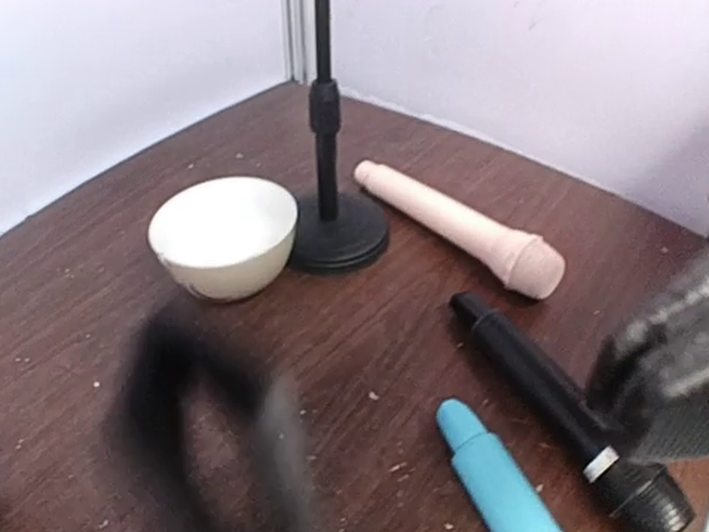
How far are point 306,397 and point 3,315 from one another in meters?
0.304

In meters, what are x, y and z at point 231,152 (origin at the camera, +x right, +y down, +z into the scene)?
(-0.150, -0.141, 0.593)

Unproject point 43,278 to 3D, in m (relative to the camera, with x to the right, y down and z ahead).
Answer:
(-0.302, 0.007, 0.424)

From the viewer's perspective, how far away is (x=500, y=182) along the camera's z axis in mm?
539

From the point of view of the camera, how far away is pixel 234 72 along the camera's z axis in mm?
714

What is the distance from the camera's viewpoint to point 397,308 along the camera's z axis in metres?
0.394

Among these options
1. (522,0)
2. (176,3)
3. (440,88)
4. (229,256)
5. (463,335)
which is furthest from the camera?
(440,88)

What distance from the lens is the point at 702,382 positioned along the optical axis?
1.75 inches

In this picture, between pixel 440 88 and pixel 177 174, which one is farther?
pixel 440 88

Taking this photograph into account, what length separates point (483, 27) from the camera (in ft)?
1.957

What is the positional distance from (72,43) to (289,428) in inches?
19.98

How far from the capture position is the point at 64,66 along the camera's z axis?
19.61 inches

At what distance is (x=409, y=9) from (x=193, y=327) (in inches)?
20.92

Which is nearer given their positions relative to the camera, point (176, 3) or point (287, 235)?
point (287, 235)

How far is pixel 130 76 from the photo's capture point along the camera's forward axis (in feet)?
1.898

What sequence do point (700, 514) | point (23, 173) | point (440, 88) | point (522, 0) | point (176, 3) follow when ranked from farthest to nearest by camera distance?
point (440, 88) → point (176, 3) → point (522, 0) → point (23, 173) → point (700, 514)

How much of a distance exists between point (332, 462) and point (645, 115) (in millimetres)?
527

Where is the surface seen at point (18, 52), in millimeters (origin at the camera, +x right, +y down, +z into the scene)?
(-374, -248, 444)

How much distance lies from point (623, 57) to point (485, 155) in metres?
0.213

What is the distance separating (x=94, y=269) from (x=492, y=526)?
40.1 centimetres

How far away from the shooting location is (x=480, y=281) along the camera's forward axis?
0.417 meters

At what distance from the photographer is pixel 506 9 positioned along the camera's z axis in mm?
563

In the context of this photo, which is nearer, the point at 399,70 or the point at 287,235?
the point at 287,235
